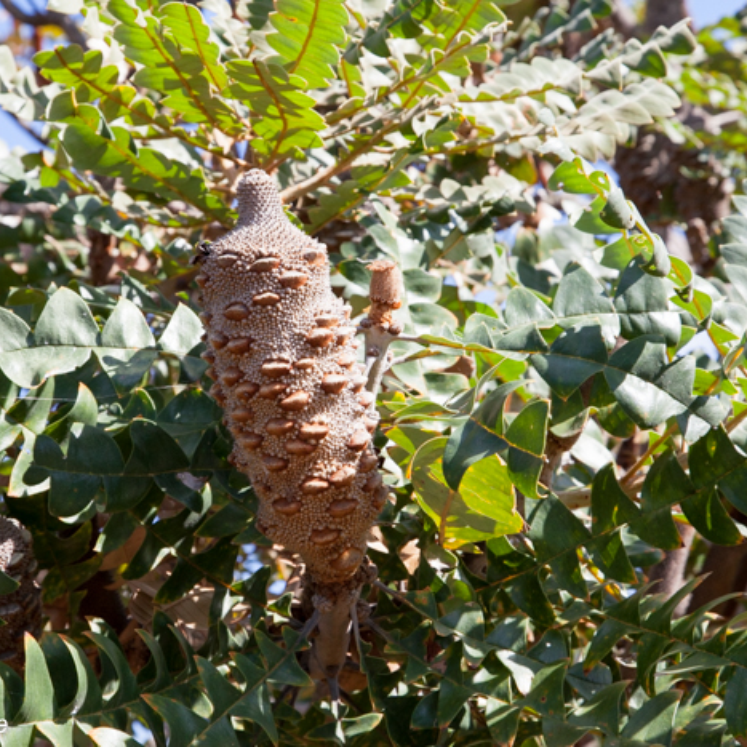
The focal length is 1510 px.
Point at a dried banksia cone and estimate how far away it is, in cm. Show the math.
Location: (293, 400)
Edges: (245, 175), (336, 669)
Span in pixels = sqrt((336 - 245)^2 + (669 - 175)^2) = 502 px
Real span: about 17.5 cm
Distance = focal length * real span / span in pixels = 1510 * 17.5 / 502 = 52.6 cm
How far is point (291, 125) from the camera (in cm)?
63.0
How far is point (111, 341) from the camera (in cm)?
57.1
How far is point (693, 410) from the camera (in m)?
0.54
